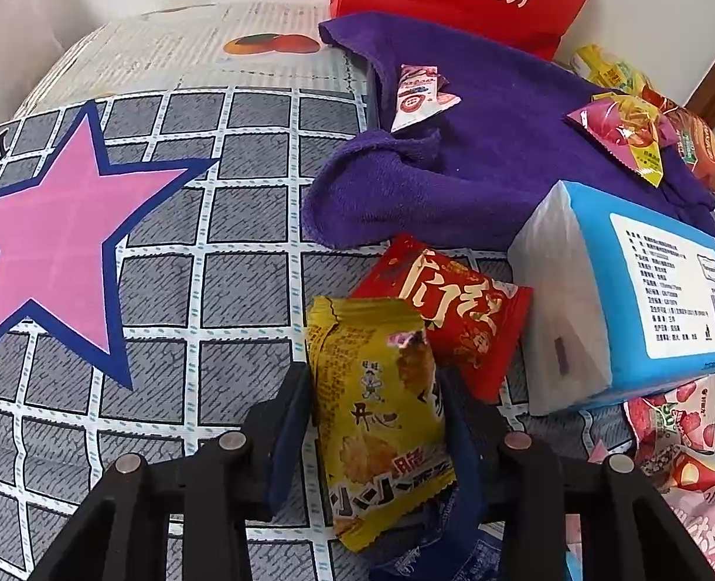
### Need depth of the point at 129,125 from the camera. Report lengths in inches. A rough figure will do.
That's 7 inches.

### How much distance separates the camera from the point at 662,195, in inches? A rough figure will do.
Depth: 10 inches.

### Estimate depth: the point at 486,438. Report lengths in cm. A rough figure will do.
Depth: 8 centimetres.

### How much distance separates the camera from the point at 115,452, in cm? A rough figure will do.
10 centimetres from the camera.

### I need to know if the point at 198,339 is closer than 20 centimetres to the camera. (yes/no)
yes

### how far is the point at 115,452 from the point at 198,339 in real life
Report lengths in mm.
59 millimetres or so.

